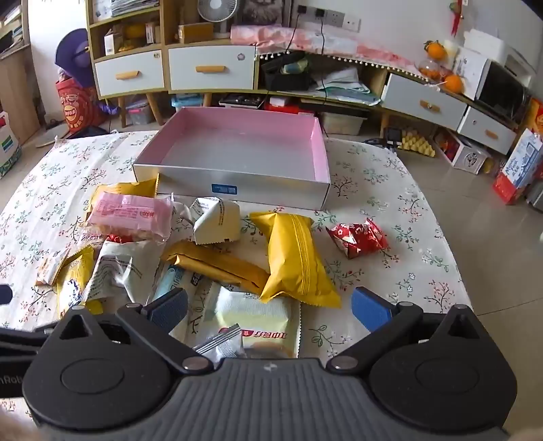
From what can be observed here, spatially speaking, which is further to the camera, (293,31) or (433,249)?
(293,31)

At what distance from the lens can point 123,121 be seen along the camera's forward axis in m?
1.038

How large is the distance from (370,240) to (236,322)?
167mm

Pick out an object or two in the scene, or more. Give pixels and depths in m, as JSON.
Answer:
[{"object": "golden yellow pouch", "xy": [295, 258], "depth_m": 0.213}, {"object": "empty pink-lined box", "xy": [238, 149], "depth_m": 0.392}, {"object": "red foil packet", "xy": [358, 237], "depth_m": 0.256}, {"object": "pale wrapped pastry", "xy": [255, 315], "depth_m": 0.204}]

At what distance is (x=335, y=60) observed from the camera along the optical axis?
2.876ft

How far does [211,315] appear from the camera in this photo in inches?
8.10

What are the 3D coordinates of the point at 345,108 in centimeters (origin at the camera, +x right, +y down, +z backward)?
(33.7, -54.1, -98.8)

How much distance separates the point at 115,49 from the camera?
2.425 ft

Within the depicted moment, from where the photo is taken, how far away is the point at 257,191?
29.8cm

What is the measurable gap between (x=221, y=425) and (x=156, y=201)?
21.9 cm

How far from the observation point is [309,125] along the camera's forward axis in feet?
1.371

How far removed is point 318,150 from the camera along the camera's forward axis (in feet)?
1.191

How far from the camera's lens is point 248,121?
0.421 m

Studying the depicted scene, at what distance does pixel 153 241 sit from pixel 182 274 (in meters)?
0.042

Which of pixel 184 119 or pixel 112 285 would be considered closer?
pixel 112 285

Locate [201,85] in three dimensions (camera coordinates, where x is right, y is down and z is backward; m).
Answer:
(-0.283, -0.604, -0.906)

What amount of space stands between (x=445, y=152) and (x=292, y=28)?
3.477 feet

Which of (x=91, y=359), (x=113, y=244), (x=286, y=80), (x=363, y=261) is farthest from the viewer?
(x=286, y=80)
